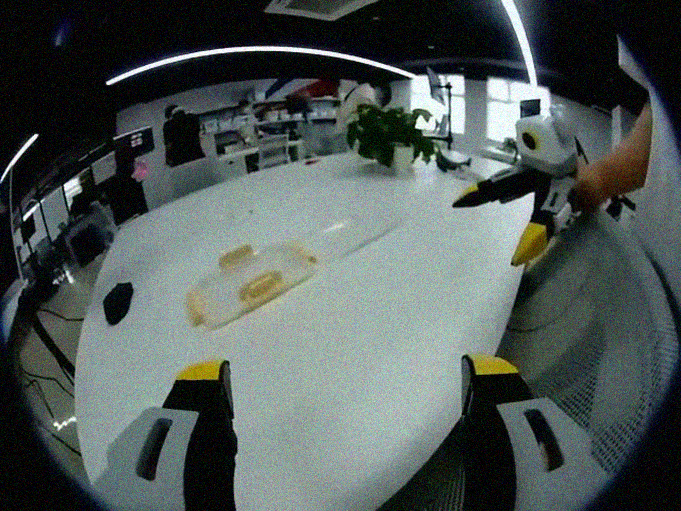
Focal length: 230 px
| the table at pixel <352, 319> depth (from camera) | 24.8cm |
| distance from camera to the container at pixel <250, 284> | 25.1cm |
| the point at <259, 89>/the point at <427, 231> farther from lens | The point at <259, 89> |
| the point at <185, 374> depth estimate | 7.2cm |
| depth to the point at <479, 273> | 30.3cm |
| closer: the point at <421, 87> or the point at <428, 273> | The point at <428, 273> |
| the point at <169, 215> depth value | 62.0cm |
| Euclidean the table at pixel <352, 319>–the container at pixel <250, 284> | 12.7cm |
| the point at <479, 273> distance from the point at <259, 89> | 576.8cm |
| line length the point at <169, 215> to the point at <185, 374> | 80.9cm |
